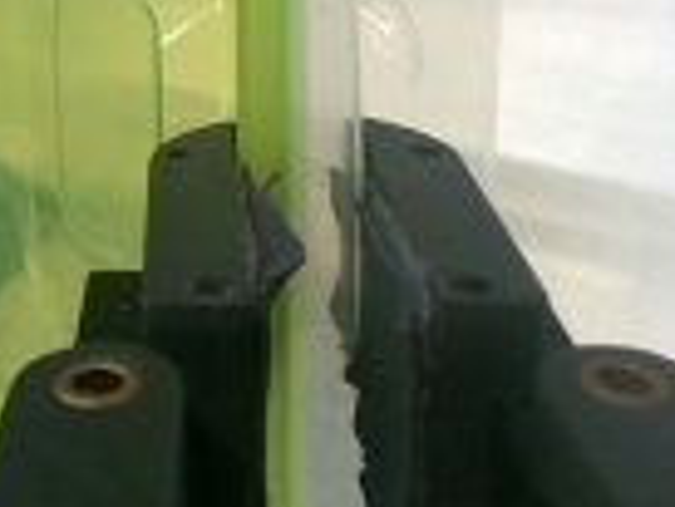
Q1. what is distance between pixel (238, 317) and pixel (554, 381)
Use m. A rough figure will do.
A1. 0.02

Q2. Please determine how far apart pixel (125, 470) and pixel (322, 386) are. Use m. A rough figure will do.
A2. 0.04

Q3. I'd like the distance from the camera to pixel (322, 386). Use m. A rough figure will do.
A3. 0.10

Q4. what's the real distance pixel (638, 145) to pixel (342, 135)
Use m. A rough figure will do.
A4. 0.10

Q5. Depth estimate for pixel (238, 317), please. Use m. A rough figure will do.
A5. 0.08

